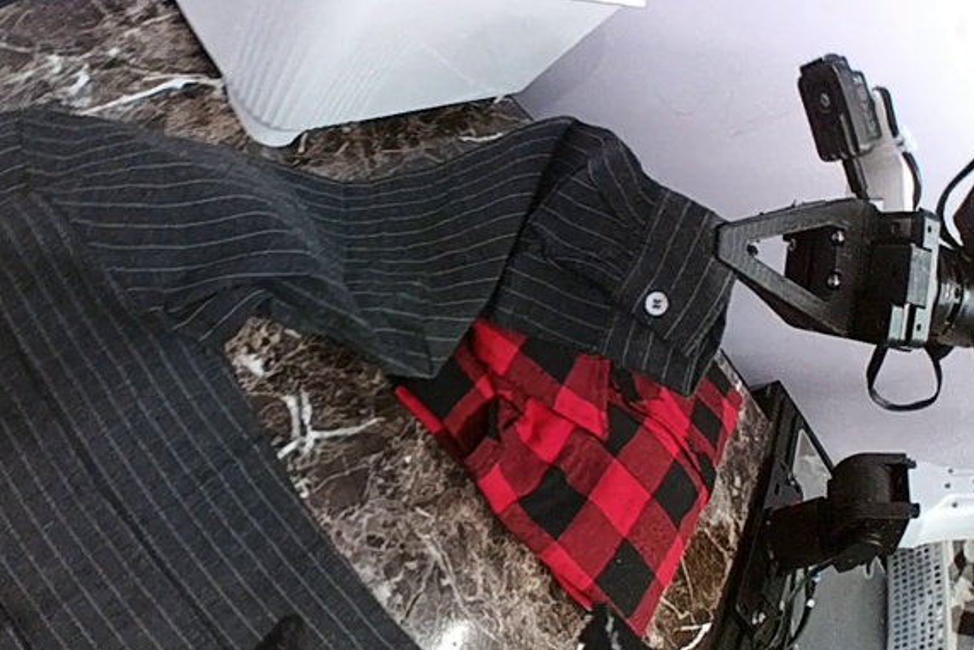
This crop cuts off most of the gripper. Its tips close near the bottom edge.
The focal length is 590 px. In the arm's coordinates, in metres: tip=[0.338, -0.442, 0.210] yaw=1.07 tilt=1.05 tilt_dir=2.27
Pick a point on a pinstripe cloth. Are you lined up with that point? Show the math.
Pinstripe cloth: pixel (111, 536)
Where the gripper would land if lowered straight down: (228, 630)
Error right in the picture ≈ -0.059 m
Error up in the picture ≈ 0.034 m
Picture right, in the arm's axes = (cos(yaw), sin(yaw)) = (cos(1.07), sin(1.07)) = (0.480, 0.877)
Picture up, in the arm's axes = (-sin(yaw), cos(yaw)) = (-0.877, 0.480)
Move = error right × picture right + error up × picture up = -0.059 × (0.480, 0.877) + 0.034 × (-0.877, 0.480) = (-0.058, -0.035) m
Goal = tip + move = (0.338, -0.442) + (-0.058, -0.035) = (0.280, -0.477) m
Distance to move = √((-0.058)² + (-0.035)²) = 0.068 m
Lined up (within 0.02 m)? 0.068 ≥ 0.02, so no
